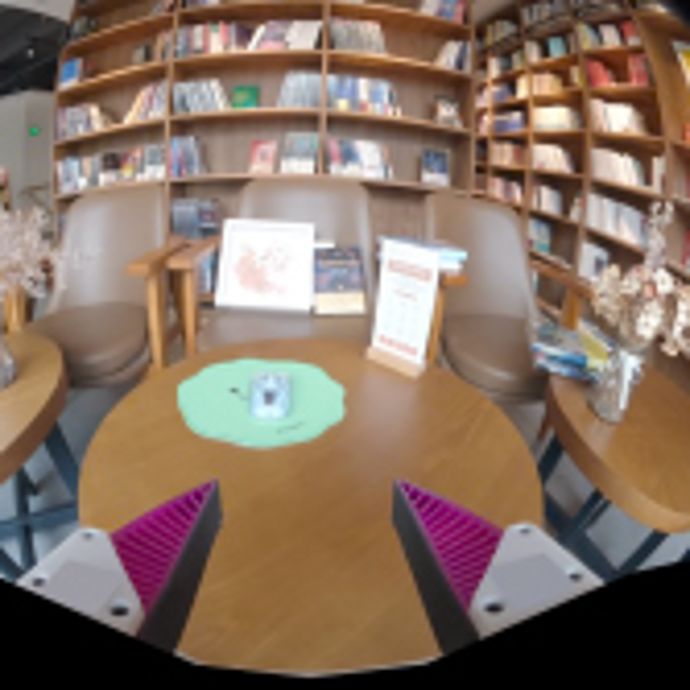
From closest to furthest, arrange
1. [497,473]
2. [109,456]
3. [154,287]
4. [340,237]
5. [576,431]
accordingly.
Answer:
[109,456]
[497,473]
[576,431]
[154,287]
[340,237]

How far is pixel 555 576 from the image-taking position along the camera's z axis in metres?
0.070

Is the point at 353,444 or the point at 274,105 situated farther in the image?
the point at 274,105

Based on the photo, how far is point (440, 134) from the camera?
200.7 centimetres

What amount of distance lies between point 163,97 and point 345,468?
86.11 inches

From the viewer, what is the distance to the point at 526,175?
2690 millimetres

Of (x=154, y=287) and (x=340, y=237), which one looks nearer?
(x=154, y=287)

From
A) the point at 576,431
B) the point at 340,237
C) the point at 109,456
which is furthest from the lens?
the point at 340,237

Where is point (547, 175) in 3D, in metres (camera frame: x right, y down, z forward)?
(1.808, -1.467, 2.530)

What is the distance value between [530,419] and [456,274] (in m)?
0.984

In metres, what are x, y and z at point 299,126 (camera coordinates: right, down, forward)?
(-0.252, -1.369, 1.949)

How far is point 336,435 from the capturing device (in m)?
0.476

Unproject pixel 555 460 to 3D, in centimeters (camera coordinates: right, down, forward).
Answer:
(58.7, 31.0, 83.2)

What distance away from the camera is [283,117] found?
1831 mm

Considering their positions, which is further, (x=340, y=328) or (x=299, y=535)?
(x=340, y=328)

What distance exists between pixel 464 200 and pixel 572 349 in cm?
75.3

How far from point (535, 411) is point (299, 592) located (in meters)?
1.595

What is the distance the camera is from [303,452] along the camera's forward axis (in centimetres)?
44.0

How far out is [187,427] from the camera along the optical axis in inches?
17.75

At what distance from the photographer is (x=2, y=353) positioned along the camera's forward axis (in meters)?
0.418

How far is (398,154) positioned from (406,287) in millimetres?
1870

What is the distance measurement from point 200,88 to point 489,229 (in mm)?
1692

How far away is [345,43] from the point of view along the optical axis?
4.806 feet
